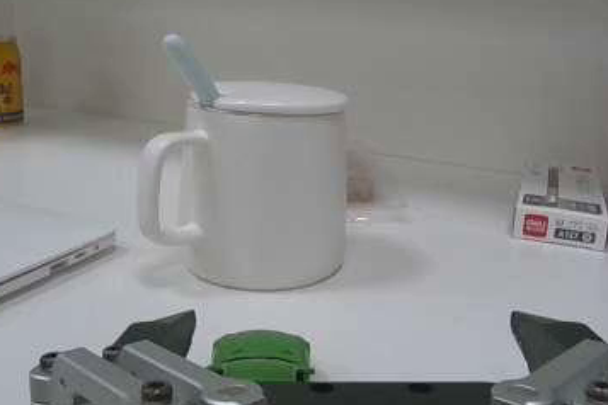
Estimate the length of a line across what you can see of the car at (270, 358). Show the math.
True size ≈ 3.7 cm
Endpoints: (210, 358), (310, 358)
Size in the image = 310 − 210 = 100 px
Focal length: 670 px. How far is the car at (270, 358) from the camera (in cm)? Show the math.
Distance = focal length × true size ÷ size in the image = 670 × 3.7 ÷ 100 = 24.8 cm
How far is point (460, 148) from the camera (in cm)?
62.3
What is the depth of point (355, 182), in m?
0.49
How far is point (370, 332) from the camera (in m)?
0.30
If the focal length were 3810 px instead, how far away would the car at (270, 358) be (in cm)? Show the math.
Distance = focal length × true size ÷ size in the image = 3810 × 3.7 ÷ 100 = 141.0 cm
